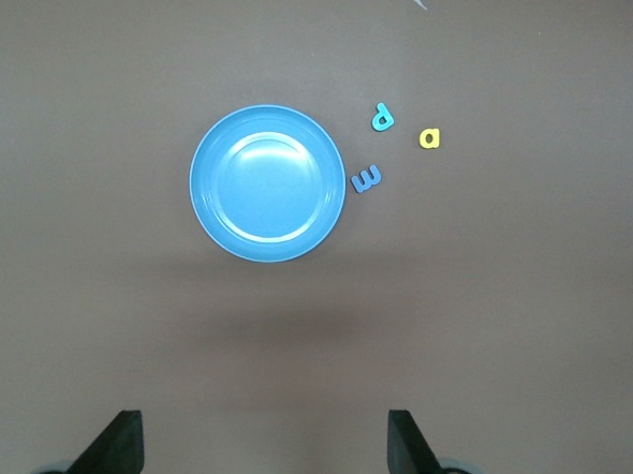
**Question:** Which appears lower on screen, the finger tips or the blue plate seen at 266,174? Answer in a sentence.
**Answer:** In the picture, the finger tips appear lower than the blue plate seen at 266,174.

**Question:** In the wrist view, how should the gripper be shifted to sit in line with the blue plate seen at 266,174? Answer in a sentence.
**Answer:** For the TCP to aim directly at the blue plate seen at 266,174, the required in-plane correction is 2.5 centimetres left and 14.3 centimetres up.

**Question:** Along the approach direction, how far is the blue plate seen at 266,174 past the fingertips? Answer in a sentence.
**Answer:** Looking down the gripper's axis, the fingertips are behind the blue plate seen at 266,174 by 39.3 centimetres.

